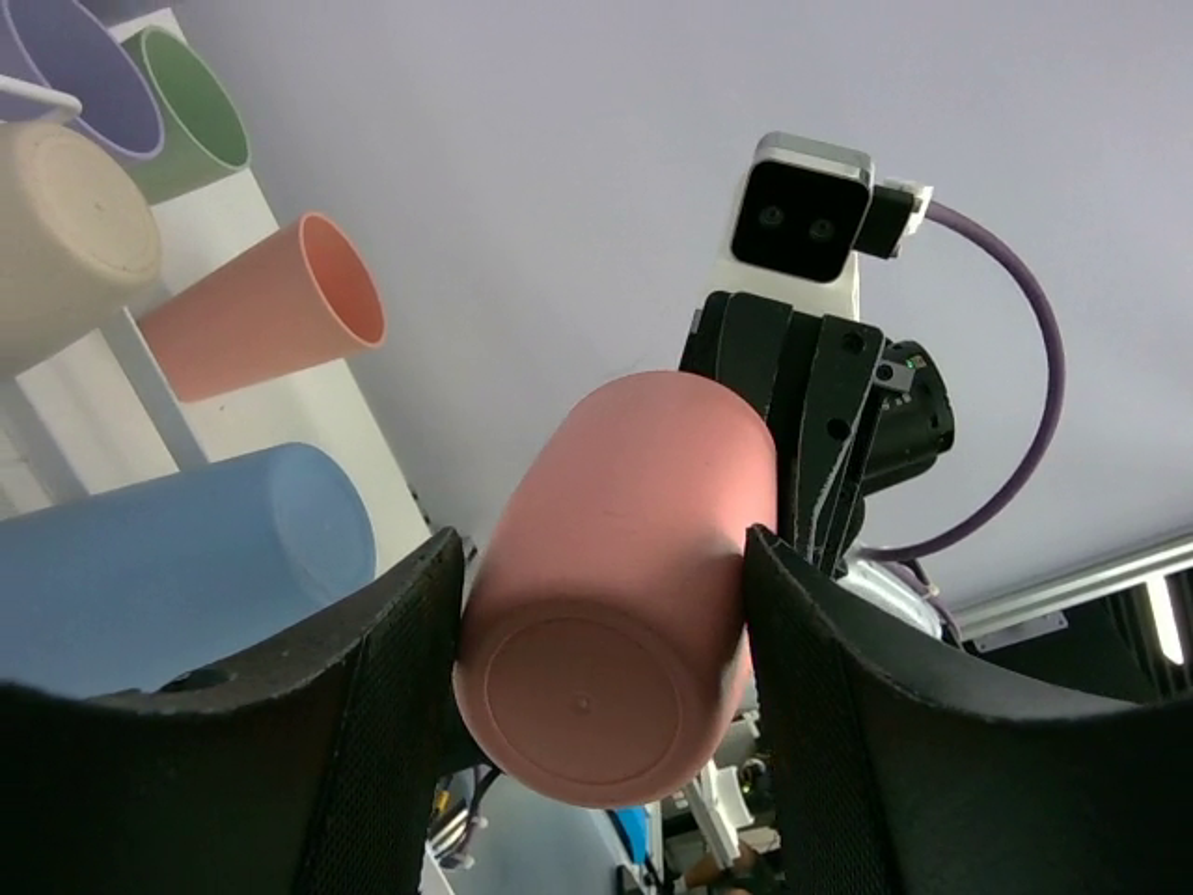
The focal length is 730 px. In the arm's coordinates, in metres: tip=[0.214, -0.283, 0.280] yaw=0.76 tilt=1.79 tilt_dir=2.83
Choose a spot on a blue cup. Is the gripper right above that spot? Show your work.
Blue cup: pixel (135, 586)
Where the gripper would land: (598, 542)
Error right in the picture: about -0.020 m
Error up in the picture: about 0.057 m (measured in the arm's xy plane; from this camera angle, the point appears below the landing spot)
Picture right, in the arm's axes = (cos(yaw), sin(yaw)) = (cos(0.76), sin(0.76)) = (0.725, 0.689)
Picture up, in the arm's axes = (-sin(yaw), cos(yaw)) = (-0.689, 0.725)
Move = error right * picture right + error up * picture up = -0.020 * (0.725, 0.689) + 0.057 * (-0.689, 0.725) = (-0.054, 0.028) m
New position = tip + move = (0.214, -0.283) + (-0.054, 0.028) = (0.160, -0.255) m
Length of the move = sqrt((-0.054)^2 + 0.028^2) = 0.061 m
Lined up (within 0.02 m)? 0.061 >= 0.02, so no
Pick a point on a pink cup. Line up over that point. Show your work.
Pink cup: pixel (603, 670)
Where the gripper would land: (598, 542)
Error right in the picture: about 0.013 m
Error up in the picture: about -0.023 m
Picture right, in the arm's axes = (cos(yaw), sin(yaw)) = (cos(0.76), sin(0.76)) = (0.725, 0.689)
Picture up, in the arm's axes = (-sin(yaw), cos(yaw)) = (-0.689, 0.725)
Move = error right * picture right + error up * picture up = 0.013 * (0.725, 0.689) + (-0.023) * (-0.689, 0.725) = (0.025, -0.008) m
New position = tip + move = (0.214, -0.283) + (0.025, -0.008) = (0.239, -0.291) m
Length of the move = sqrt(0.025^2 + (-0.008)^2) = 0.026 m
Lined up before the move (within 0.02 m)? 0.026 >= 0.02, so no
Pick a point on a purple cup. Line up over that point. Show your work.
Purple cup: pixel (56, 45)
Where the gripper would land: (598, 542)
Error right in the picture: about -0.228 m
Error up in the picture: about 0.247 m
Picture right, in the arm's axes = (cos(yaw), sin(yaw)) = (cos(0.76), sin(0.76)) = (0.725, 0.689)
Picture up, in the arm's axes = (-sin(yaw), cos(yaw)) = (-0.689, 0.725)
Move = error right * picture right + error up * picture up = -0.228 * (0.725, 0.689) + 0.247 * (-0.689, 0.725) = (-0.335, 0.022) m
New position = tip + move = (0.214, -0.283) + (-0.335, 0.022) = (-0.121, -0.261) m
Length of the move = sqrt((-0.335)^2 + 0.022^2) = 0.336 m
Lined up before the move (within 0.02 m)? 0.336 >= 0.02, so no
